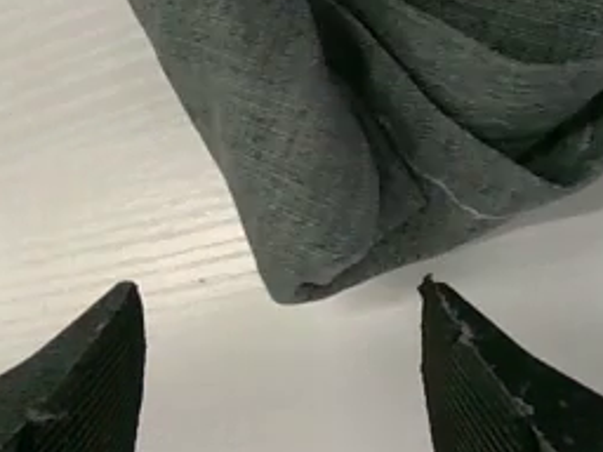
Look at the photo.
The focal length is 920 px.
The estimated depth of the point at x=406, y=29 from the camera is 216 mm.
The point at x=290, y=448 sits 259 mm from the camera.
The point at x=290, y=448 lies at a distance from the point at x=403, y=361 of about 42 mm.
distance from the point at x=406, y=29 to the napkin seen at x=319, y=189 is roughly 48 mm
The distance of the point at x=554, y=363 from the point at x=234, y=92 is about 108 mm.
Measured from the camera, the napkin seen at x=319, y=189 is 198 mm away.
